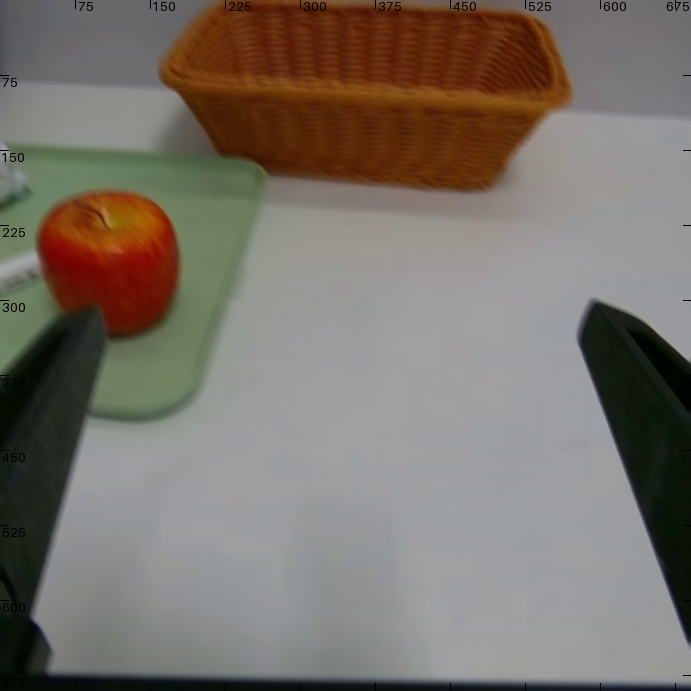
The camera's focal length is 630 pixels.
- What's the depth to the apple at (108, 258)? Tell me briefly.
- From the lens, the apple at (108, 258) is about 12.7 in away.
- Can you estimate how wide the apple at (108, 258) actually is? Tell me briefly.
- The span of the apple at (108, 258) from edge to edge is 2.9 in.
